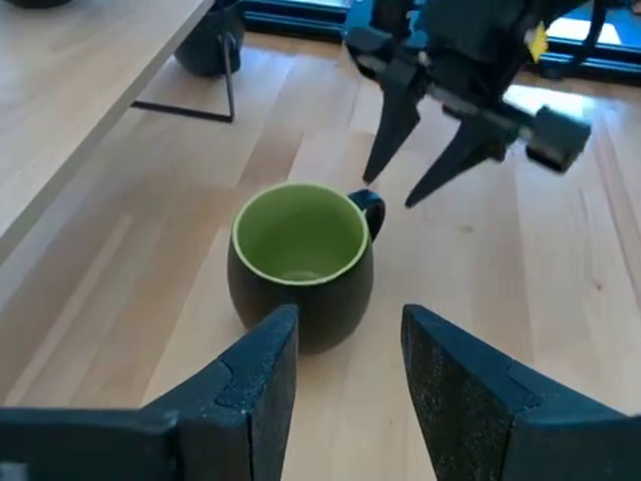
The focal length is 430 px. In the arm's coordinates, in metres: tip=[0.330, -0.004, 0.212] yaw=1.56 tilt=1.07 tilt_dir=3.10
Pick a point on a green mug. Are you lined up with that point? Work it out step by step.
Green mug: at (302, 261)
Going straight down, the gripper lands: below the image
Gap right in the image ≈ -0.007 m
Gap up in the image ≈ 0.149 m
Image right, in the arm's axes = (cos(yaw), sin(yaw)) = (cos(1.56), sin(1.56)) = (0.011, 1.000)
Image up, in the arm's axes = (-sin(yaw), cos(yaw)) = (-1.000, 0.011)
Move = gap right × image right + gap up × image up = -0.007 × (0.011, 1.000) + 0.149 × (-1.000, 0.011) = (-0.149, -0.005) m
New position = tip + move = (0.330, -0.004) + (-0.149, -0.005) = (0.181, -0.009) m
Length of the move = √((-0.149)² + (-0.005)²) = 0.149 m
Lined up (within 0.02 m)? 0.149 ≥ 0.02, so no
